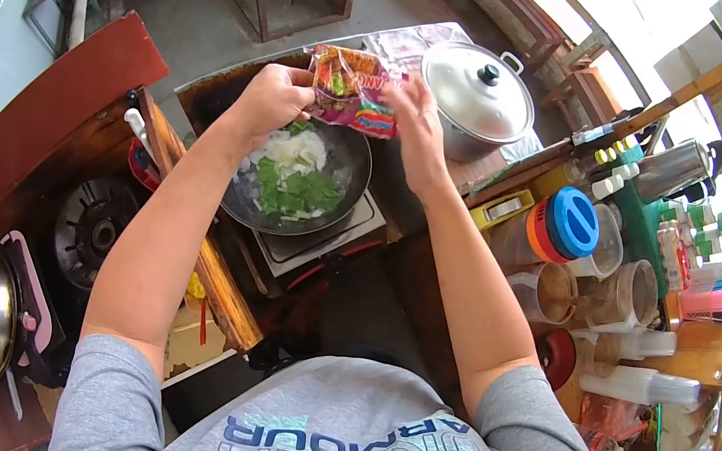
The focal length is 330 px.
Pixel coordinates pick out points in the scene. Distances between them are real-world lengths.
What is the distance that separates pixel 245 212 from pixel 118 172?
0.34 m

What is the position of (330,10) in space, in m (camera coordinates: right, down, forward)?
(-0.181, -1.518, 1.926)

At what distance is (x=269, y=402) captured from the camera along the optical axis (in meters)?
0.28

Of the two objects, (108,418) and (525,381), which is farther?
(525,381)

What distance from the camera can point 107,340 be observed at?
21.6cm

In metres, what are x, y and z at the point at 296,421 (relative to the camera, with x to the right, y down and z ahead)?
(-0.058, 0.180, 0.259)

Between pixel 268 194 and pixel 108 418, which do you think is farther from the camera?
pixel 268 194

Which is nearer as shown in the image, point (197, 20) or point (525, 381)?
point (525, 381)

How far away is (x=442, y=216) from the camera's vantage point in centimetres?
36.8

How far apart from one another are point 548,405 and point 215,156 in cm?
40.1

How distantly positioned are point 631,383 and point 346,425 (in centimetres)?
90.5

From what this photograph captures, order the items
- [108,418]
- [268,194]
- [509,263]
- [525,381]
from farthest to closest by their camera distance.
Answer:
[509,263] > [268,194] > [525,381] > [108,418]

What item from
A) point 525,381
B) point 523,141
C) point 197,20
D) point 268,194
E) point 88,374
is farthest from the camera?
point 197,20

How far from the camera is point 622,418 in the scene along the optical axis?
1.862ft

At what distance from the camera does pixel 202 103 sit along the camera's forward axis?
0.53 metres

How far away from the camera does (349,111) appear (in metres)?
0.37

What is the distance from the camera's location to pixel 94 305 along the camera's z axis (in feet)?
0.75

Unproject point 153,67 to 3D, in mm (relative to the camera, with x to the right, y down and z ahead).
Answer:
(-399, -330, 497)

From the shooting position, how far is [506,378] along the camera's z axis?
0.962 ft

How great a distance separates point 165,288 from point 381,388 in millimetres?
264

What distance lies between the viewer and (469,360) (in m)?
0.35

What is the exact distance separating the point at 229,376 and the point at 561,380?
3.319ft

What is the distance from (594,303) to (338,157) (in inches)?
28.91
